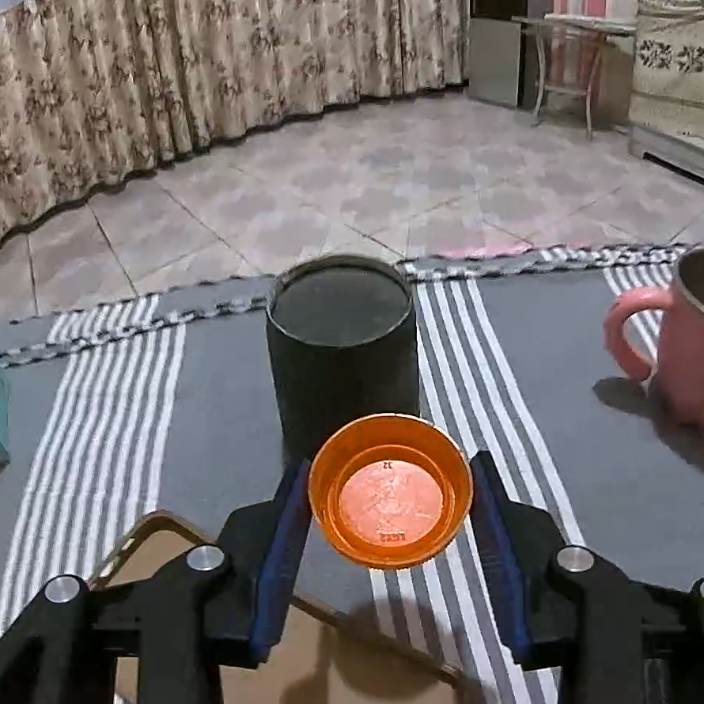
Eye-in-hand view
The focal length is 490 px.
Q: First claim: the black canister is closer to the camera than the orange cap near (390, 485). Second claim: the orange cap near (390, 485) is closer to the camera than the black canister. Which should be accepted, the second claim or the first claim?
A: the second claim
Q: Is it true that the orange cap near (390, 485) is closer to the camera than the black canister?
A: yes
